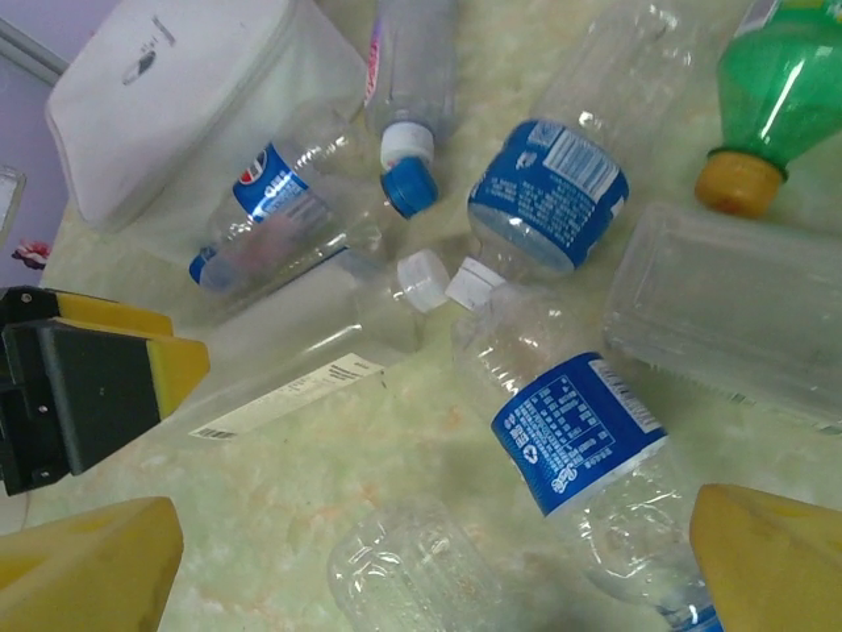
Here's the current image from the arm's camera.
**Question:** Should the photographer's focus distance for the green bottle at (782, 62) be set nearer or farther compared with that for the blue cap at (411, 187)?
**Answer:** Nearer.

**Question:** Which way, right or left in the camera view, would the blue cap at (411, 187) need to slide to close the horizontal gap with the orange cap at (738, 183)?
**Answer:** Right.

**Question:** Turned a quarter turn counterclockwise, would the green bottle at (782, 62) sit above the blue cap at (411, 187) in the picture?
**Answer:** Yes.

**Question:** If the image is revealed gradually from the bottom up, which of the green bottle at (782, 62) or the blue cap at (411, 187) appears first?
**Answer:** The blue cap.

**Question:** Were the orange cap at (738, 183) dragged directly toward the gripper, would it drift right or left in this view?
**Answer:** Left.

